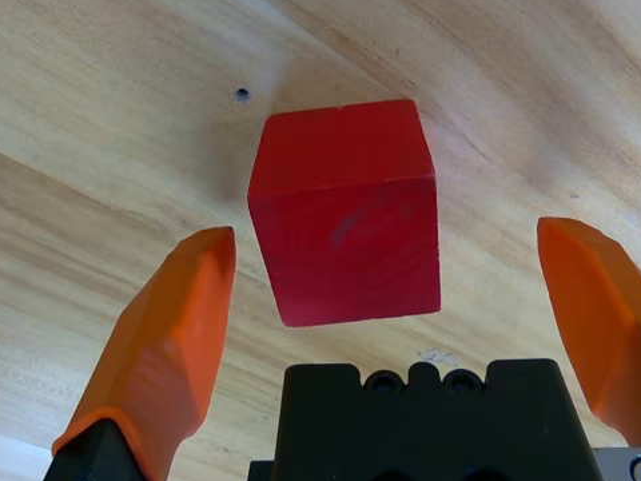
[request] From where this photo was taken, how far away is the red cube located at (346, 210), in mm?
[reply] 110 mm.
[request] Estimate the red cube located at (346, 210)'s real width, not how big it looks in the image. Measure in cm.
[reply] 3.9 cm.
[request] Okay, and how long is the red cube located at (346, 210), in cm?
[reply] 5.5 cm.
